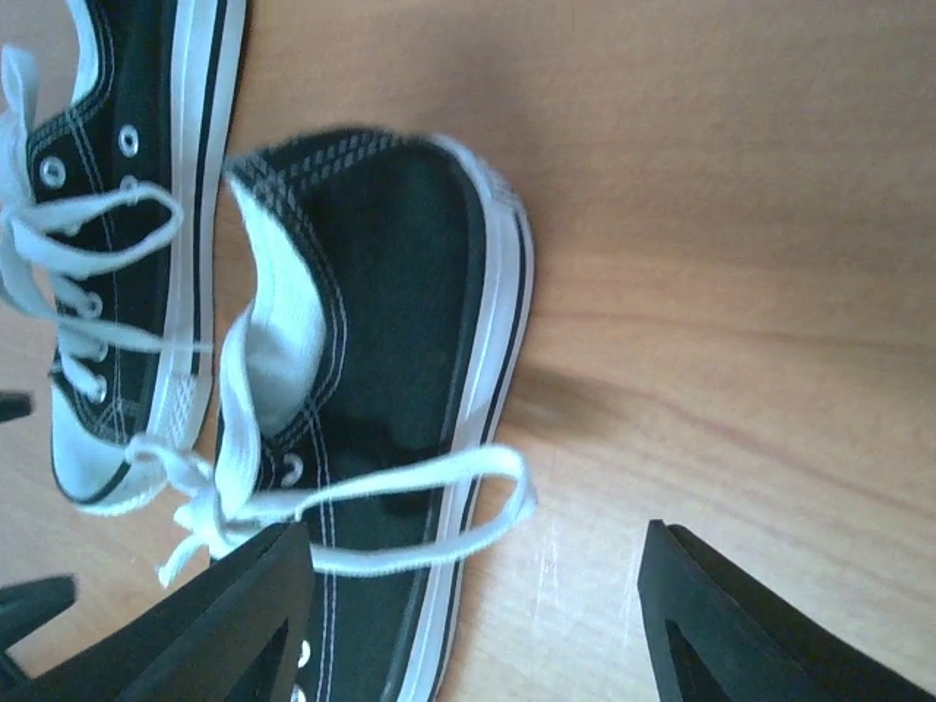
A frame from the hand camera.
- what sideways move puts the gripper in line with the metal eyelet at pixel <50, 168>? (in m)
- 0.159 metres to the left
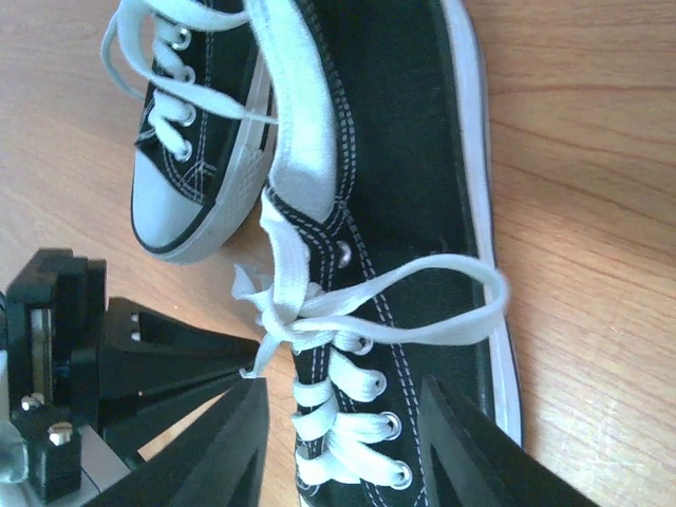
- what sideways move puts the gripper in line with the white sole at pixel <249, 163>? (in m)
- 0.046 metres to the left
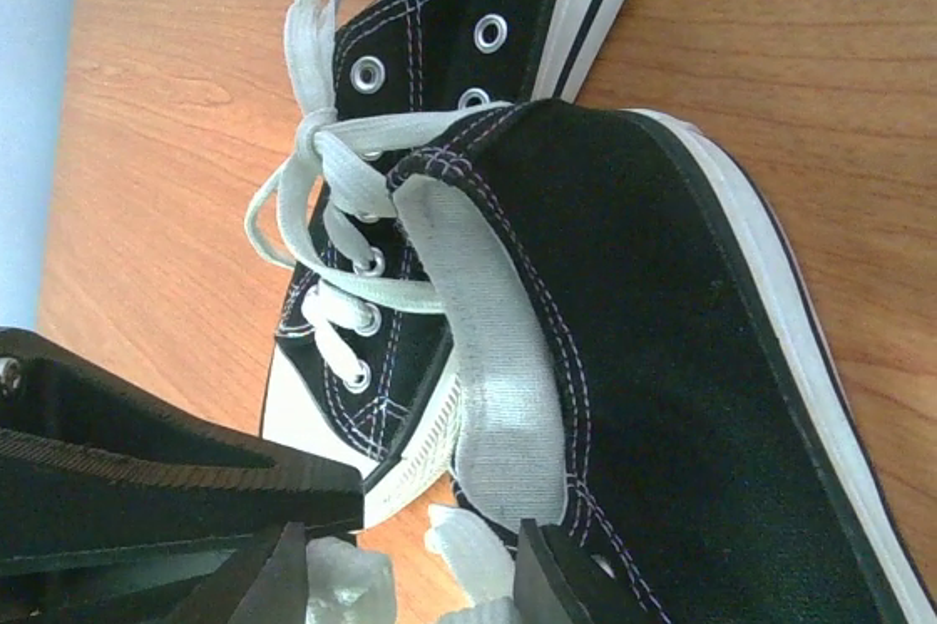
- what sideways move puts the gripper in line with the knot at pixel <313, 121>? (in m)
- 0.026 metres to the left
